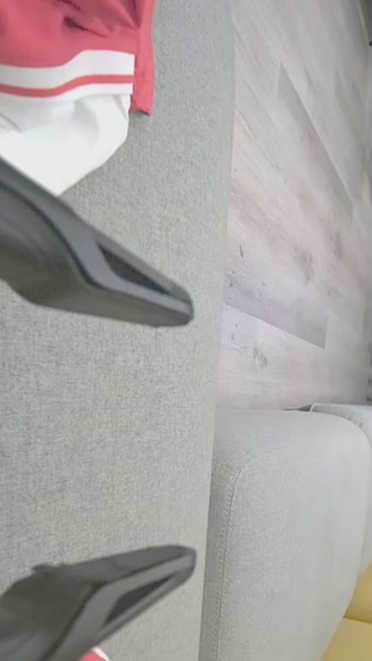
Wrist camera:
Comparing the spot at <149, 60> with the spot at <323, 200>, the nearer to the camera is the spot at <149, 60>.
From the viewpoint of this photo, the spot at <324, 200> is 2.26 m away.
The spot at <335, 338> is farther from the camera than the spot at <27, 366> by 2.33 m.
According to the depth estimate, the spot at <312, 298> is 2.17 m from the camera.
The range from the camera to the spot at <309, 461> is 0.91 m.
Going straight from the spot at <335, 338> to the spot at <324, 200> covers 0.65 m.
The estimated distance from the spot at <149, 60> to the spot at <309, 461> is 0.72 m.
